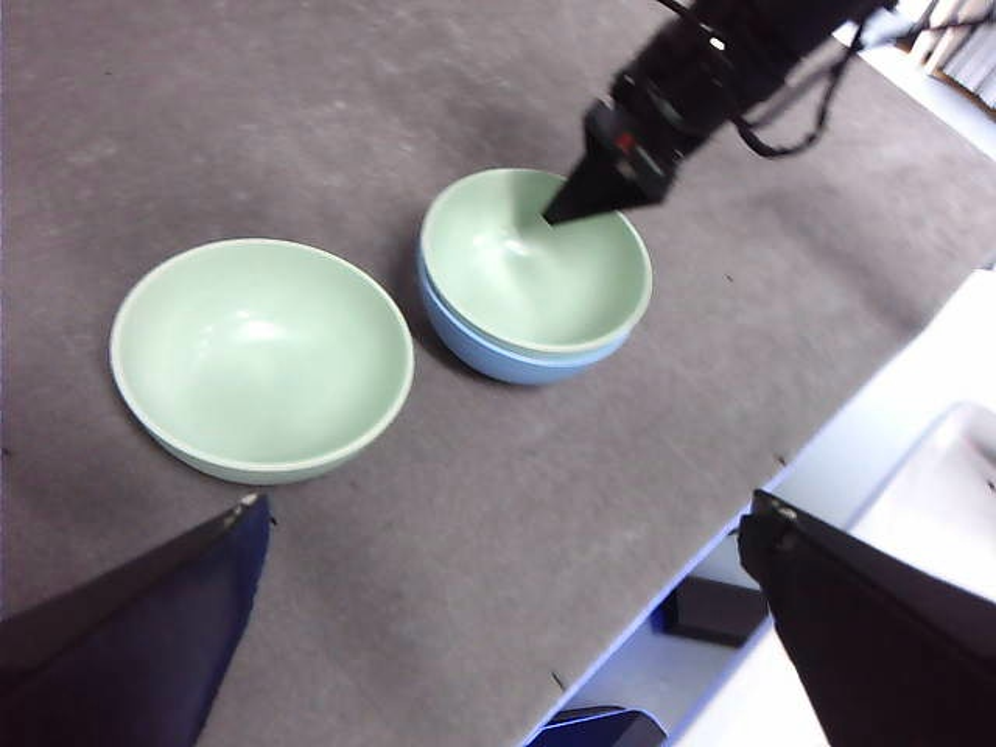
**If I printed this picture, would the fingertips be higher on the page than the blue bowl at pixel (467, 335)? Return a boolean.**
false

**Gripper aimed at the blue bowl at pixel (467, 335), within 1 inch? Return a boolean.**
false

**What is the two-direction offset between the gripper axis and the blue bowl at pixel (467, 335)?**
left: 0.9 inches / down: 1.8 inches

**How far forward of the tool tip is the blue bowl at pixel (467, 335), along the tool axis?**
10.2 inches

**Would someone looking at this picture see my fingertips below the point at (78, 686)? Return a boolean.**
false

